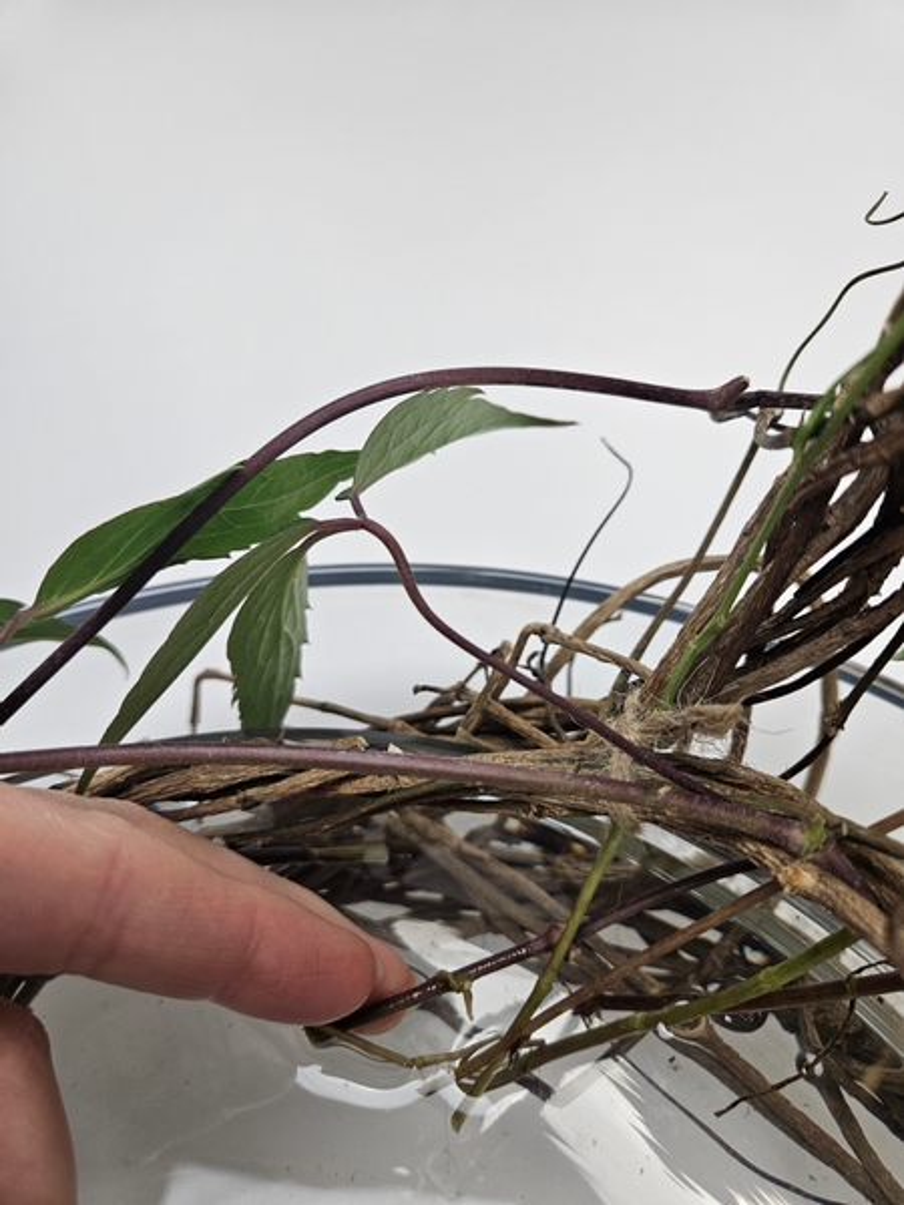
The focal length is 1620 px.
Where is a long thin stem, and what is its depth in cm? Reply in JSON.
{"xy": [680, 1013], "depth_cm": 25.4}
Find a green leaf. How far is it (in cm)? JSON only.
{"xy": [211, 541], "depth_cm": 27.3}
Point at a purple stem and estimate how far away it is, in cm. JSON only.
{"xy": [539, 946], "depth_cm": 27.3}
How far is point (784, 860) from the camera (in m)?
0.23
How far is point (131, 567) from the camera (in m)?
0.27
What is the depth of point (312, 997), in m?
0.29
